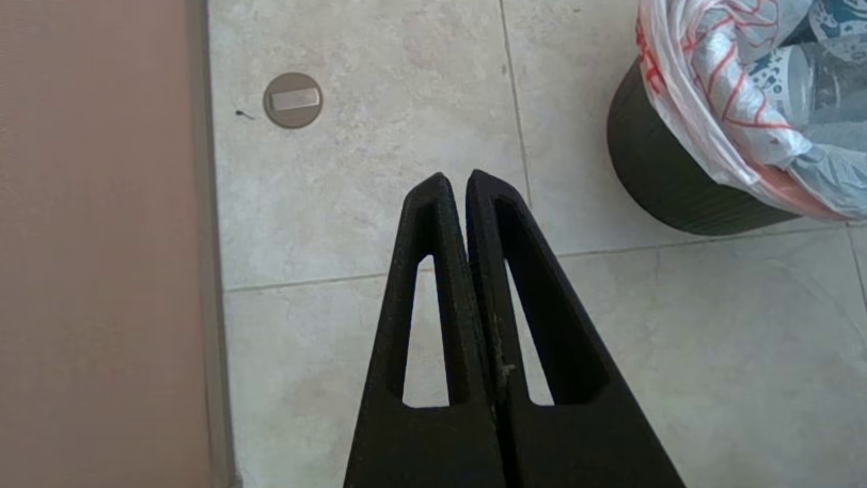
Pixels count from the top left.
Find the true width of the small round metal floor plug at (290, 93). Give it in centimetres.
5.8 cm.
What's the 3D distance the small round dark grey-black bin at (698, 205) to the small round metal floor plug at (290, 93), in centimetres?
39.8 cm.
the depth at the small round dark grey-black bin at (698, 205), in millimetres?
578 mm.
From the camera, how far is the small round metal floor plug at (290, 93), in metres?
0.704 m.
